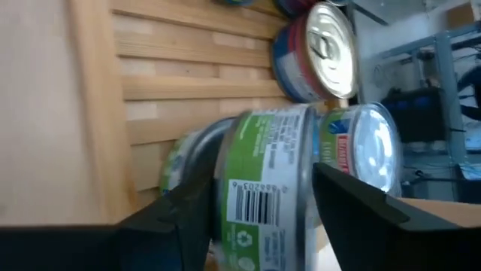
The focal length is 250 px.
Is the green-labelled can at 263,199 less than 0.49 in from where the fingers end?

No.

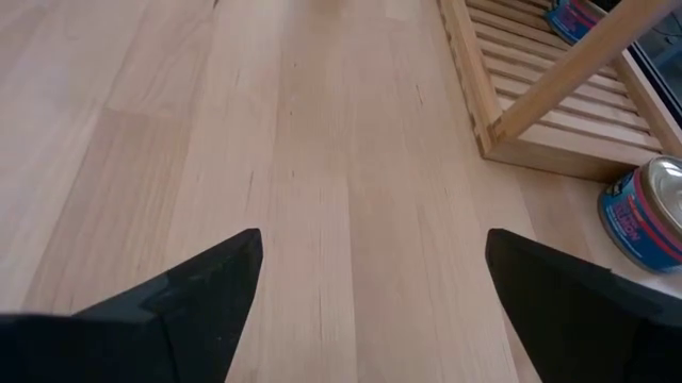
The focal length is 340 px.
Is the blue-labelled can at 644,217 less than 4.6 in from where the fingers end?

No.

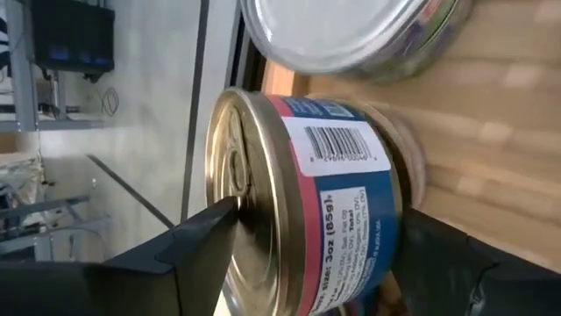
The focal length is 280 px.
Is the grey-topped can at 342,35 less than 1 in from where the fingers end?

No.

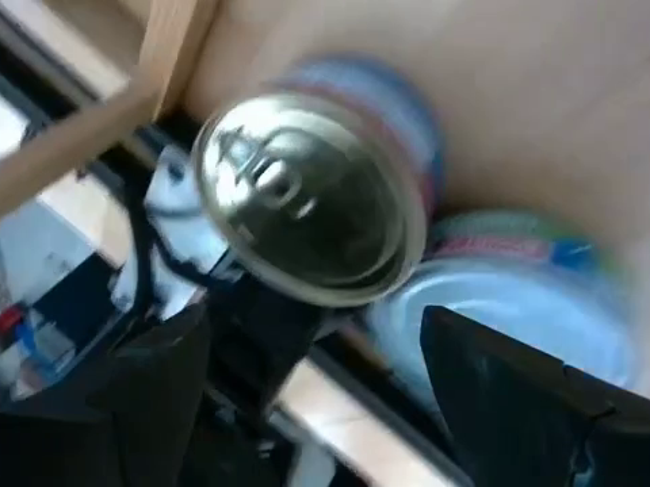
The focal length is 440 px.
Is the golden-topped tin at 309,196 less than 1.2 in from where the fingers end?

No.

